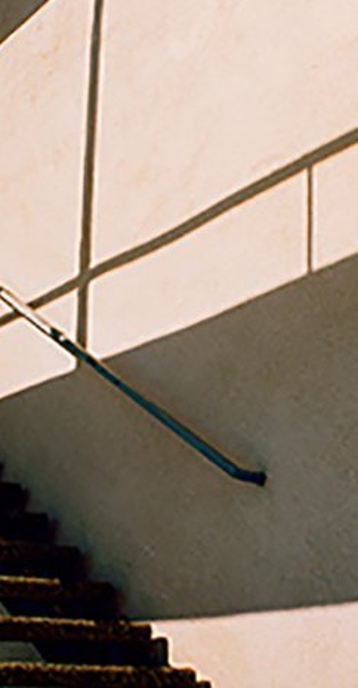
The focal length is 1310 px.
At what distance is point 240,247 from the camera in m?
3.92

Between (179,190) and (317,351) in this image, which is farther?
(179,190)

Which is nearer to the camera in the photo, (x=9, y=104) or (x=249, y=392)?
(x=249, y=392)

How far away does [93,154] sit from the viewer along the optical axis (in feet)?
16.0

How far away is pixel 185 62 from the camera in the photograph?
4382mm

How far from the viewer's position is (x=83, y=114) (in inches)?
197

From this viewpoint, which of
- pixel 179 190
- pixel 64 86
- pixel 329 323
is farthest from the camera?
pixel 64 86

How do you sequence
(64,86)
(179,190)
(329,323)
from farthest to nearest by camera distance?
(64,86) → (179,190) → (329,323)

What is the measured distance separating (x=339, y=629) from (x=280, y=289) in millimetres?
980

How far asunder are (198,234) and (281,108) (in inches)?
19.9

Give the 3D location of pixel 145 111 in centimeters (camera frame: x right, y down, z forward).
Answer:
(-12, -81, 457)

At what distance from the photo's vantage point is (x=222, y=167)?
4.08 m

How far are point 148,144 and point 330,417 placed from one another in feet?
4.88

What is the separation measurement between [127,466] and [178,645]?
0.69 m

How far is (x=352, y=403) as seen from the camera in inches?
133

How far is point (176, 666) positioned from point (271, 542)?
0.55 meters

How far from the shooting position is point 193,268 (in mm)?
4130

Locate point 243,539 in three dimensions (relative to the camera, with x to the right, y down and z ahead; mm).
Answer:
(182, 551, 3676)

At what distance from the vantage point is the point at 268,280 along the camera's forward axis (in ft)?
12.3

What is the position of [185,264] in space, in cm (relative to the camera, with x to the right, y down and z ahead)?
(2, -25, 417)

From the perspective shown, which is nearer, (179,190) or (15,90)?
(179,190)

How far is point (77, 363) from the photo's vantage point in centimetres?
469

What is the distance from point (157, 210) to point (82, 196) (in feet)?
1.97
